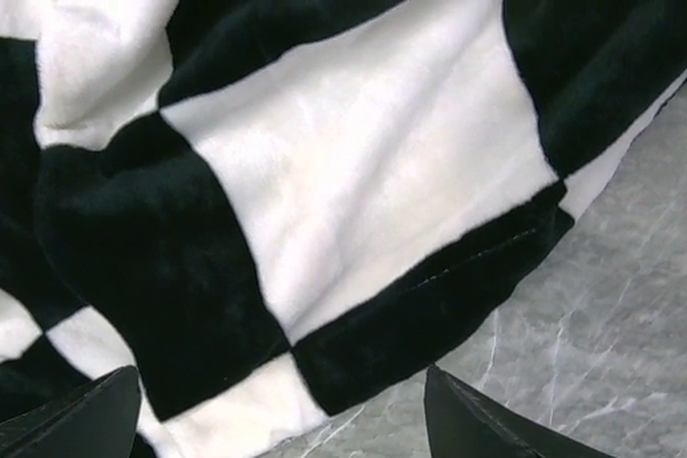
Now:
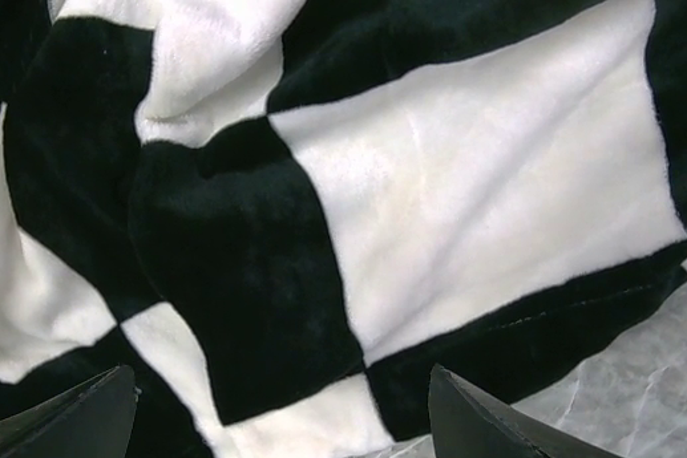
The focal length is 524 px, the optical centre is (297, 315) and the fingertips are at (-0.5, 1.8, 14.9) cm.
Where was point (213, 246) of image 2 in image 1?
[123, 241]
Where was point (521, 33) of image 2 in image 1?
[380, 6]
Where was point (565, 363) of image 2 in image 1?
[475, 316]
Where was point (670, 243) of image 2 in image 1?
[544, 187]
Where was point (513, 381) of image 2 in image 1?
[430, 340]
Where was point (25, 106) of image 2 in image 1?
out of view
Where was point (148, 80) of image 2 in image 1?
[37, 87]
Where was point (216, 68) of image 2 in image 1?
[101, 69]
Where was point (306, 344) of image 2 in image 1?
[228, 330]
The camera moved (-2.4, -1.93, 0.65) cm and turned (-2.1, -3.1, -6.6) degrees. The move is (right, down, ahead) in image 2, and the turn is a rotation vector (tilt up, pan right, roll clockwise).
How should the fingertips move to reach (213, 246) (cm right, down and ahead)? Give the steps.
Same point in image 1: (123, 241)
Lens distortion: small
Without the rotation = (123, 241) rotated by (2.1, 3.1, 6.6) degrees = (163, 205)
Disparity in x = 163 - 213 = -50 px
Pixels from centre = 163 - 297 = -134 px
Depth = (focal length · move right - pixels from centre · move ahead) / disparity = (524 · (-2.4) - (-134) · 0.65) / (-50) = (-1257.6 - (-87.1)) / (-50) = -1170.5 / (-50) = 23.4 cm
Right of the camera = (x - centre x) · depth / focal length = (213 - 297) · 23.4 / 524 = -3.8 cm
Down from the camera = (y - centre y) · depth / focal length = (246 - 315) · 23.4 / 524 = -3.1 cm
Offset = (right, down, depth) - fingertips = (-3.8, -3.1, 23.4) - (-0.5, 1.8, 14.9) = (-3.3, -4.9, 8.5) cm
If I closed now, would that point be between the fingertips? no
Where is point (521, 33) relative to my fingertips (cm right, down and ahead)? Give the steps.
Same point in image 1: (380, 6)
Lens distortion: small
Without the rotation = (380, 6) rotated by (2.1, 3.1, 6.6) degrees = (449, -11)
Disparity in x = 449 - 521 = -72 px
Pixels from centre = 449 - 297 = 152 px
Depth = (focal length · move right - pixels from centre · move ahead) / disparity = (524 · (-2.4) - 152 · 0.65) / (-72) = (-1257.6 - 98.8) / (-72) = -1356.4 / (-72) = 18.8 cm
Right of the camera ≈ 8.2 cm
Down from the camera ≈ -10.2 cm
Offset = (right, down, depth) - fingertips = (8.2, -10.2, 18.8) - (-0.5, 1.8, 14.9) = (8.7, -12.0, 3.9) cm
If I closed now, would that point be between the fingertips? no
